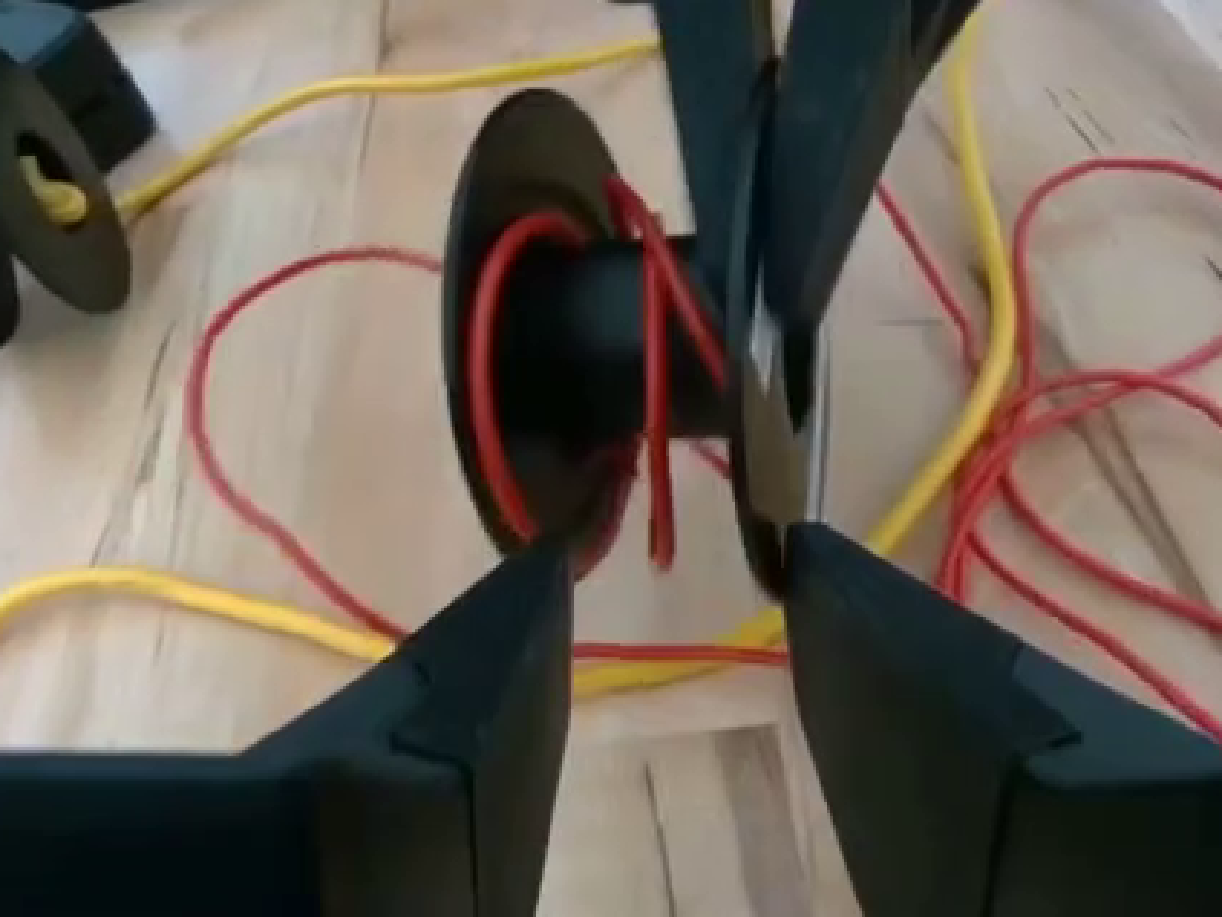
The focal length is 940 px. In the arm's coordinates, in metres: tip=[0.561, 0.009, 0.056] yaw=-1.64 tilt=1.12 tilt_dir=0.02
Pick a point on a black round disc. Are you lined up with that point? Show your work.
Black round disc: pixel (10, 125)
Spot straight below the gripper: (732, 749)
Gap right in the image ≈ -0.149 m
Gap up in the image ≈ 0.134 m
Image right, in the arm's axes = (cos(yaw), sin(yaw)) = (cos(-1.64), sin(-1.64)) = (-0.069, -0.998)
Image up, in the arm's axes = (-sin(yaw), cos(yaw)) = (0.998, -0.069)
Move = gap right × image right + gap up × image up = -0.149 × (-0.069, -0.998) + 0.134 × (0.998, -0.069) = (0.144, 0.139) m
Target = tip + move = (0.561, 0.009) + (0.144, 0.139) = (0.705, 0.148) m
Distance to move = √(0.144² + 0.139²) = 0.200 m
Lined up (within 0.02 m)? 0.200 ≥ 0.02, so no
